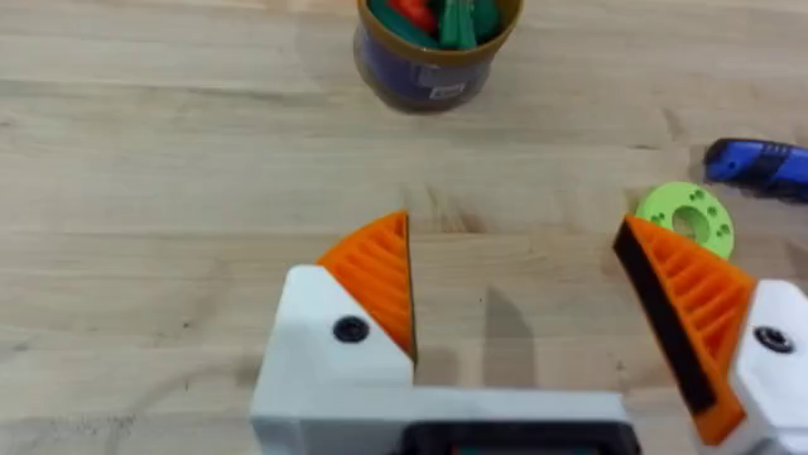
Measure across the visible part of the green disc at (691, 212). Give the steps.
Physical size ≈ 7.2 cm
Edge pixels: (651, 192), (732, 232)
Size in pixels = √((732 − 651)² + (232 − 192)²) = 90 px
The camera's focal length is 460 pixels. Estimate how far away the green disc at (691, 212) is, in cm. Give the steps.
Depth = focal length × physical size / size in pixels = 460 × 7.2 / 90 = 36.8 cm
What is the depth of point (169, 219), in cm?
32.5
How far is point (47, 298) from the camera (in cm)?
30.2
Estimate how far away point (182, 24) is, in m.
0.363
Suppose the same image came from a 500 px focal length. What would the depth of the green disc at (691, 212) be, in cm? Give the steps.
Depth = focal length × physical size / size in pixels = 500 × 7.2 / 90 = 40.0 cm
